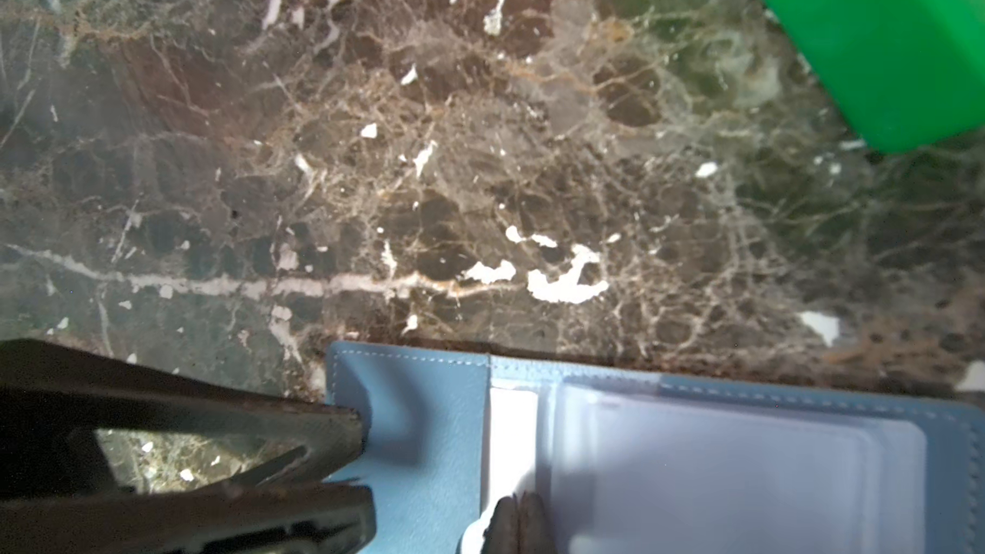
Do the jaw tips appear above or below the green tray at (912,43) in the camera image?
below

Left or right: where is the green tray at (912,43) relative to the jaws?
right

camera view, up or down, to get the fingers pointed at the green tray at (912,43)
up

